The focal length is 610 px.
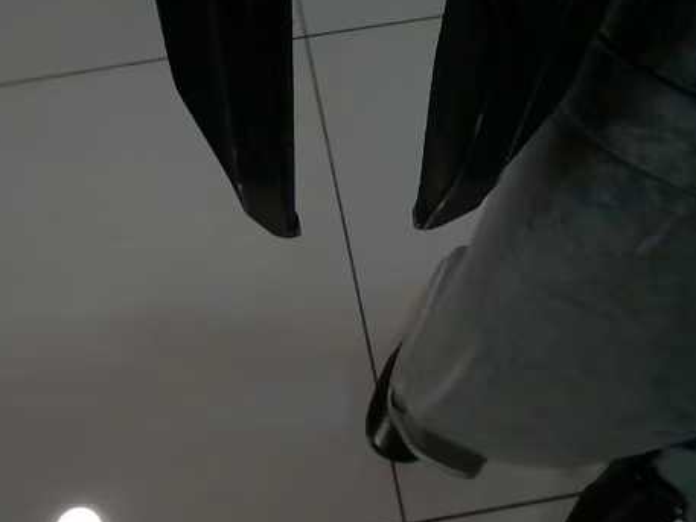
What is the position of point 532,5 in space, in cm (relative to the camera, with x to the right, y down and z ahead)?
(2.0, -2.8, 7.0)

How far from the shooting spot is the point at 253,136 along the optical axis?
8.1 cm

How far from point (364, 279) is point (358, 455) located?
179 mm

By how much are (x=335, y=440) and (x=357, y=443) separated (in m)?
0.021

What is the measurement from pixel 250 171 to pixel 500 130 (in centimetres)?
3.4

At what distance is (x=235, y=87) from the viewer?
76 millimetres

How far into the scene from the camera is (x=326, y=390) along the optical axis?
589 mm

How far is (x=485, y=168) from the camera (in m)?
0.088

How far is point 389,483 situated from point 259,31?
54.4 cm

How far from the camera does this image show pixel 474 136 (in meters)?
0.083

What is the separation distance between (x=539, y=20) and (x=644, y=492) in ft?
1.835

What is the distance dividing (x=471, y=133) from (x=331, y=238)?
1.855 feet

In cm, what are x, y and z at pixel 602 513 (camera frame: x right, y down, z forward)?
(22.4, 22.3, 53.6)

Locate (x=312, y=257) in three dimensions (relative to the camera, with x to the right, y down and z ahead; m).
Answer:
(-0.038, -0.003, 0.639)

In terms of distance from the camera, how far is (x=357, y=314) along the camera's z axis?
24.40 inches

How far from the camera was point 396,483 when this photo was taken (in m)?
0.562

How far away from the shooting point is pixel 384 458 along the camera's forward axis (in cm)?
56.7

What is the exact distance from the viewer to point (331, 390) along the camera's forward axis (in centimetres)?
58.9
